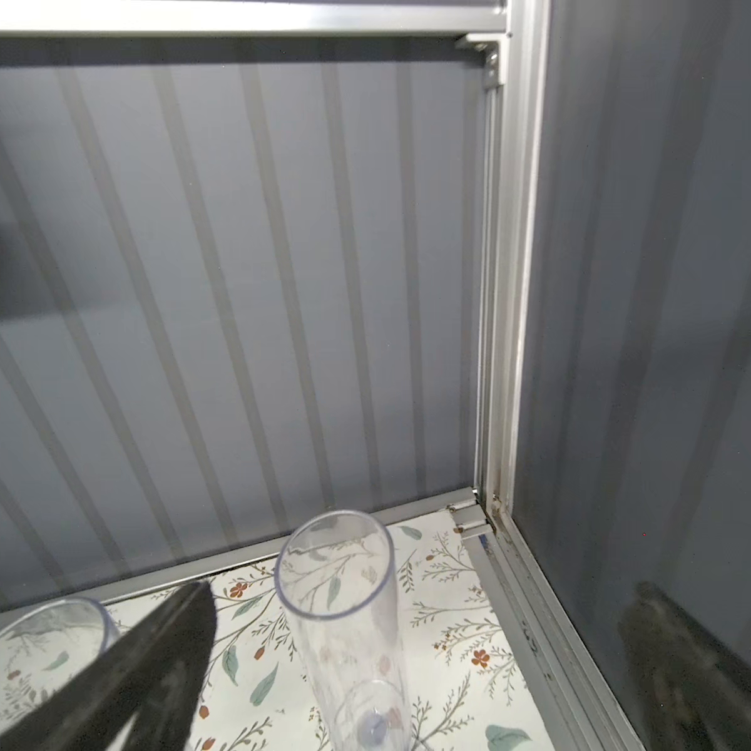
Which side of the corner post at (504,293) needs a block so the upright flute at (342,618) can't slide sideways into it, left or right, from the camera's view?
=> Left.
Wedging a spacer between the corner post at (504,293) and the upright flute at (342,618), should it be placed just left or right of the upright flute at (342,618) in the image?
=> Right.
If the robot must leave behind whichever item appears nearer the top of the photo, which of the upright flute at (342,618) or the corner post at (504,293) does it take?
=> The upright flute.
If the only one of the upright flute at (342,618) and the corner post at (504,293) left unmoved is the one nearest the lens, is the upright flute at (342,618) left unmoved?
=> Yes.
